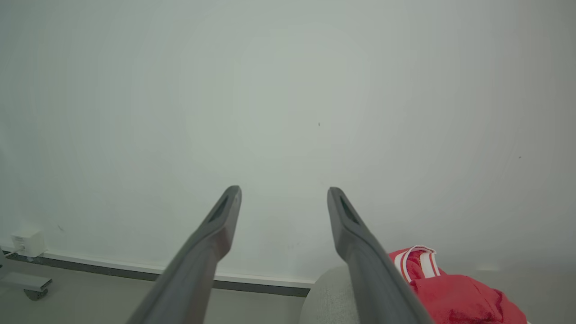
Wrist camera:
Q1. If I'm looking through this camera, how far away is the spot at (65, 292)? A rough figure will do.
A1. 71 cm

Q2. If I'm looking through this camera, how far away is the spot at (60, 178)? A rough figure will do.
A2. 68 cm

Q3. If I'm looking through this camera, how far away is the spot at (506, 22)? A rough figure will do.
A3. 45 cm

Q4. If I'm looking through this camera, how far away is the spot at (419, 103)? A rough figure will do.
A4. 52 cm

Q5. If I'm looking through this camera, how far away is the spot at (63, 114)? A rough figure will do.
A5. 61 cm

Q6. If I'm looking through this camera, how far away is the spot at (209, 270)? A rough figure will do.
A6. 7 cm

